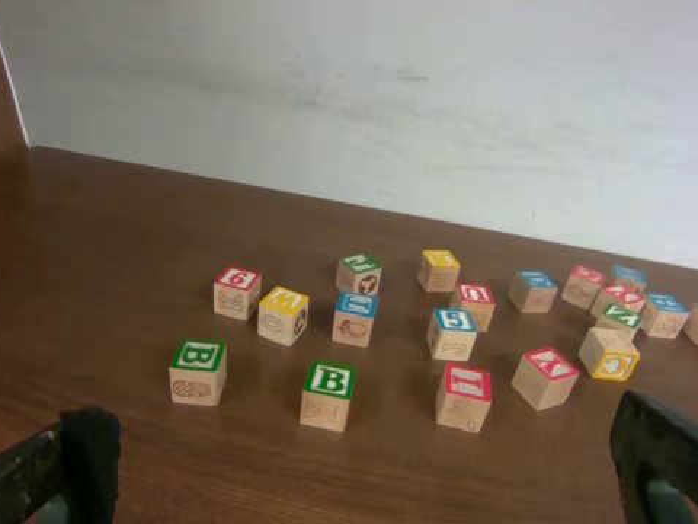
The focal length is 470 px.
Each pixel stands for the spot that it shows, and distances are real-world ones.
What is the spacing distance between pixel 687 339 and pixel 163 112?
0.656m

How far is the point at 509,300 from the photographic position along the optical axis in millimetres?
474

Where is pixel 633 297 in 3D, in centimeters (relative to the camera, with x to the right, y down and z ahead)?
(27.3, 3.4, 44.9)

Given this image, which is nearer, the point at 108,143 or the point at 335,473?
the point at 335,473

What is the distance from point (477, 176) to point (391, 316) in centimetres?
25.7

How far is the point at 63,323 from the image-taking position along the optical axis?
361 millimetres

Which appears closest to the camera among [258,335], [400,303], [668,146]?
[258,335]

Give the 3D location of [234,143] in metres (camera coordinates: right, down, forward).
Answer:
(-0.151, -0.157, 0.625)

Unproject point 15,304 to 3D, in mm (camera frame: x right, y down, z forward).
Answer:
(-265, 34, 372)

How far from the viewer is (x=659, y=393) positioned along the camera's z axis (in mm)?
379

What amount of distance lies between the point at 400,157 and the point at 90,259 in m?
0.367

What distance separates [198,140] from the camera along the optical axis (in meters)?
0.631

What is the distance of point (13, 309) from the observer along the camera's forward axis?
0.368 m

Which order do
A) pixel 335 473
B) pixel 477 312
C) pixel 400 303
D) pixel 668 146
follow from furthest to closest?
pixel 668 146, pixel 400 303, pixel 477 312, pixel 335 473

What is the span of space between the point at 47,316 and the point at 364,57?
1.371ft

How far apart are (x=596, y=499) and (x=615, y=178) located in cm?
40.5

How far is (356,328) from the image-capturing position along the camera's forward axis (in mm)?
375

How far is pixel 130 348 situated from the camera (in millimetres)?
347

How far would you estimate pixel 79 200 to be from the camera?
54.4 centimetres

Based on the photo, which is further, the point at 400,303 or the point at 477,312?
the point at 400,303

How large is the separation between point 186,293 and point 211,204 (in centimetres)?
19.3

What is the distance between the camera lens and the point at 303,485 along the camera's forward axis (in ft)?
0.888
